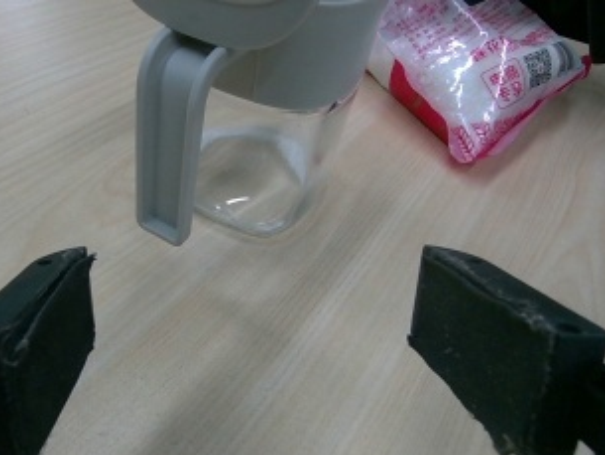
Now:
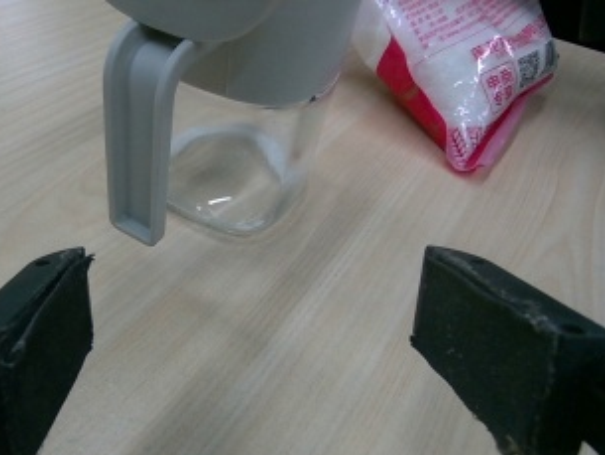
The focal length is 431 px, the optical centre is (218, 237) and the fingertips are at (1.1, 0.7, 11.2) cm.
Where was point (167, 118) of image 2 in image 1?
[199, 122]
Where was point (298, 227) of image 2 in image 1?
[317, 228]
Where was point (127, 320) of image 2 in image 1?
[153, 318]
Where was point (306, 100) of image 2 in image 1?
[328, 105]
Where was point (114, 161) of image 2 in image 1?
[143, 164]
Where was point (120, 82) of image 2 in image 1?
[152, 87]
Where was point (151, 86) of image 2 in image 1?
[185, 91]
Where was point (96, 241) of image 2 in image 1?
[120, 240]
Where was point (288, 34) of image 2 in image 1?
[315, 42]
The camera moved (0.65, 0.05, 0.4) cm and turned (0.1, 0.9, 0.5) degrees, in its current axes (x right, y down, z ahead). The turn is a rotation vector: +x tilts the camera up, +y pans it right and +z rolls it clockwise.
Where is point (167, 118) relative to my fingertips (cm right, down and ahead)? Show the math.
In image 1: (199, 122)
Lens distortion: small
Without the rotation = (199, 122) rotated by (-0.1, -0.9, -0.5) degrees = (191, 123)
Parallax in x = 191 - 167 = 24 px
Pixels from centre = 191 - 218 = -27 px
Depth = (focal length × move right - pixels from centre × move ahead) / parallax = (431 × 0.65 - (-27) × 0.4) / 24 = (280.15 - (-10.8)) / 24 = 290.95 / 24 = 12.1 cm
Right of the camera = (x - centre x) × depth / focal length = (167 - 218) × 12.1 / 431 = -1.4 cm
Down from the camera = (y - centre y) × depth / focal length = (118 - 237) × 12.1 / 431 = -3.3 cm
From the fingertips = (right, down, depth) - fingertips = (-1.4, -3.3, 12.1) - (1.1, 0.7, 11.2) = (-2.5, -4.0, 0.9) cm
Between the fingers? no
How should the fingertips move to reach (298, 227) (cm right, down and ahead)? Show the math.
In image 1: (317, 228)
Lens distortion: small
Without the rotation = (317, 228) rotated by (-0.1, -0.9, -0.5) degrees = (310, 228)
Parallax in x = 310 - 298 = 12 px
Pixels from centre = 310 - 218 = 92 px
Depth = (focal length × move right - pixels from centre × move ahead) / parallax = (431 × 0.65 - 92 × 0.4) / 12 = (280.15 - 36.8) / 12 = 243.35 / 12 = 20.3 cm
Right of the camera = (x - centre x) × depth / focal length = (298 - 218) × 20.3 / 431 = 3.8 cm
Down from the camera = (y - centre y) × depth / focal length = (227 - 237) × 20.3 / 431 = -0.5 cm
From the fingertips = (right, down, depth) - fingertips = (3.8, -0.5, 20.3) - (1.1, 0.7, 11.2) = (2.7, -1.2, 9.1) cm
Between the fingers? no
